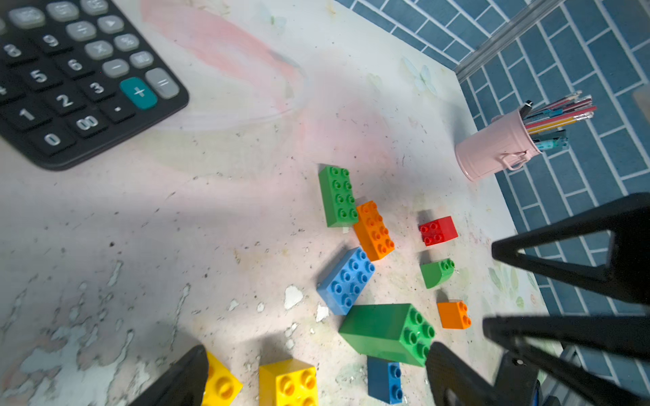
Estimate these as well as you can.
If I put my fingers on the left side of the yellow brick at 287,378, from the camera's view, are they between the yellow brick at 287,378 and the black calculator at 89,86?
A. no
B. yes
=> B. yes
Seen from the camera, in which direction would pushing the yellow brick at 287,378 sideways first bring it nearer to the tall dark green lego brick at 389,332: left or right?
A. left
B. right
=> B. right
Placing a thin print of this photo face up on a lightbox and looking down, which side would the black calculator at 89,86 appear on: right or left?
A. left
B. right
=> A. left
